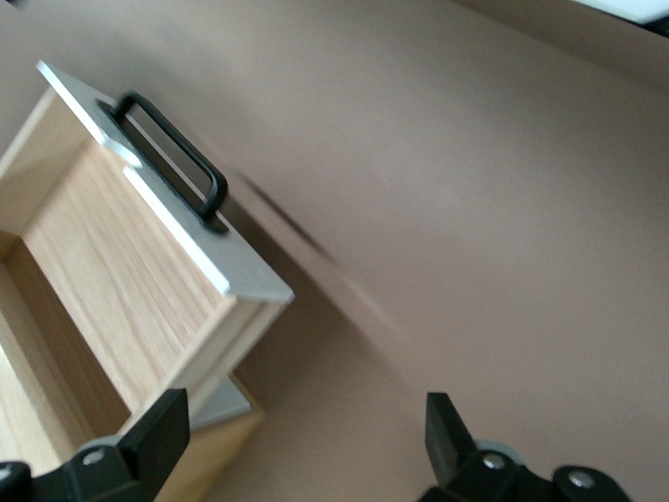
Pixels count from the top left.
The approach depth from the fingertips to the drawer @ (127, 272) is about 22.3 cm.
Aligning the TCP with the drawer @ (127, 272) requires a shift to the left.
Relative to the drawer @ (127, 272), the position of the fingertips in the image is lower.
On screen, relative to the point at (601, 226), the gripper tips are lower.
